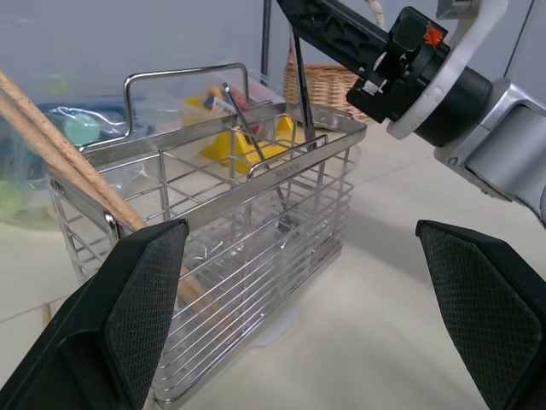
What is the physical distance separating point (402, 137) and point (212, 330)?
163 millimetres

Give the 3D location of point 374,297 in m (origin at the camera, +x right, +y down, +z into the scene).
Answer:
(0.089, 0.082, 0.295)

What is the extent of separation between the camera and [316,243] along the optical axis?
288mm

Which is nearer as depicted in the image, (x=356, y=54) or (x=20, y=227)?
(x=356, y=54)

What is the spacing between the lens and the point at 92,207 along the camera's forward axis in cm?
13.1

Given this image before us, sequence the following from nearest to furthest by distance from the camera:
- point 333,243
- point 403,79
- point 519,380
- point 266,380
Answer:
point 519,380 → point 403,79 → point 266,380 → point 333,243

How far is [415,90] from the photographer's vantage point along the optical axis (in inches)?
6.86

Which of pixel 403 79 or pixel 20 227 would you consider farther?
pixel 20 227

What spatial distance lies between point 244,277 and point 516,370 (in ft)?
0.582

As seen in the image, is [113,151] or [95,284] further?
[113,151]

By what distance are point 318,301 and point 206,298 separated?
0.394ft

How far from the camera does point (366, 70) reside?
176mm

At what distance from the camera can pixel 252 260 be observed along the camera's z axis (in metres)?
0.217

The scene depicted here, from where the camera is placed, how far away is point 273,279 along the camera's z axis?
252mm

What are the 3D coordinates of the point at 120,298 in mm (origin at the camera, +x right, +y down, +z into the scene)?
(-28, 17, 61)

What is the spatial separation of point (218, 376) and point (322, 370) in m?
0.072

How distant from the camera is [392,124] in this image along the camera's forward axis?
19.2cm

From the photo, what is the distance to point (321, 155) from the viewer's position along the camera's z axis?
19.5 centimetres

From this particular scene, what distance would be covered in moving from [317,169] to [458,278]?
0.552 feet

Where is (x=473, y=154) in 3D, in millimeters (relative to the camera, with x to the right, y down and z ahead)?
(111, -28, 184)

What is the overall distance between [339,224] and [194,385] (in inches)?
6.68

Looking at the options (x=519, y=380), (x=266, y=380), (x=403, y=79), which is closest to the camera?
(x=519, y=380)

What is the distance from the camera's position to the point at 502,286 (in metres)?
0.065
